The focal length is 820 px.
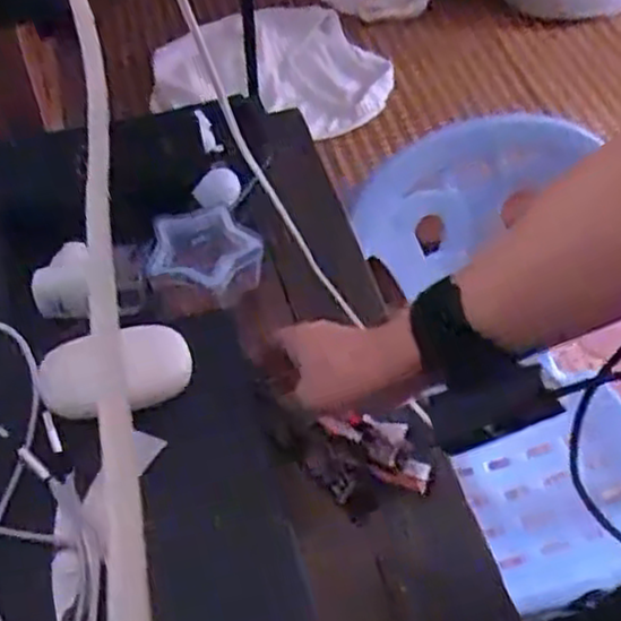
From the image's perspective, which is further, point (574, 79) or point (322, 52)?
point (574, 79)

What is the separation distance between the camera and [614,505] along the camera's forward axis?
3.212 ft

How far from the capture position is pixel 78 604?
0.453m

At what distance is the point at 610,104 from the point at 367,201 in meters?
0.807

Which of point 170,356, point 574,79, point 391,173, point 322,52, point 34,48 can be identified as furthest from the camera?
point 574,79

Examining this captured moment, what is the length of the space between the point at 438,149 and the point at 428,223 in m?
0.085

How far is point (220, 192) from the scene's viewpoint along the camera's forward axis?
26.67 inches

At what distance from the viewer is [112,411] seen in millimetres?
514

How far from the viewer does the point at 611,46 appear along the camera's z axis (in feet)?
4.713

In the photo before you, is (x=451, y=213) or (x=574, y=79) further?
(x=574, y=79)

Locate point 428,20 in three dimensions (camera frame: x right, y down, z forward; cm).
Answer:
(18.5, -45.9, 131.4)

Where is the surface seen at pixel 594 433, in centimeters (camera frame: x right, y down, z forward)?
(31.8, 13.8, 98.1)

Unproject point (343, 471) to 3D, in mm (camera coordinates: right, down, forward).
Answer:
(23, 117, 617)

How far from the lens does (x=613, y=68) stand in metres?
1.455

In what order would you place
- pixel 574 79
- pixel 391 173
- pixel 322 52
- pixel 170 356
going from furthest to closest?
pixel 574 79
pixel 322 52
pixel 391 173
pixel 170 356

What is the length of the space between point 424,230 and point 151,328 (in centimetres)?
46.4

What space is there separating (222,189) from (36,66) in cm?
17.9

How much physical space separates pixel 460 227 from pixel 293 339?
42.9cm

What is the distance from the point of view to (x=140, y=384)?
0.519 metres

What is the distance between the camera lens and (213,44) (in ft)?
4.161

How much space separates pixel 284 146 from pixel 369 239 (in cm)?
14.3

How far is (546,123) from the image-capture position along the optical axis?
903 millimetres

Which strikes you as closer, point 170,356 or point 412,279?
point 170,356
